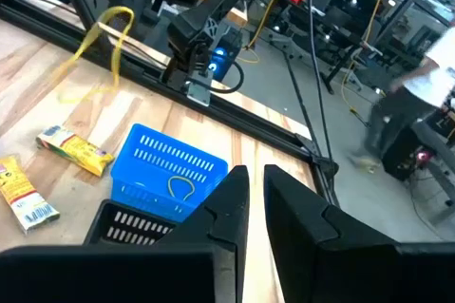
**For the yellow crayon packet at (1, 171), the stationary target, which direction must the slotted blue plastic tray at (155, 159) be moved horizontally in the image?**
left

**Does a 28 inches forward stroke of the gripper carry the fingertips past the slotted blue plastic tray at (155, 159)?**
yep

